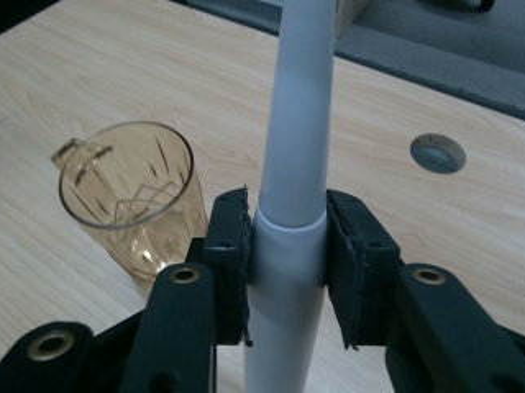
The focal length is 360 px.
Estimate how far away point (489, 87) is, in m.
1.240
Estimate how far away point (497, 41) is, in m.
1.386
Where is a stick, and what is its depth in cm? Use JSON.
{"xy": [292, 189], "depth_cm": 8.3}
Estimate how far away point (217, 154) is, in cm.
34.0
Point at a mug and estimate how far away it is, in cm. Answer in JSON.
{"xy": [130, 192], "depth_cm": 26.7}
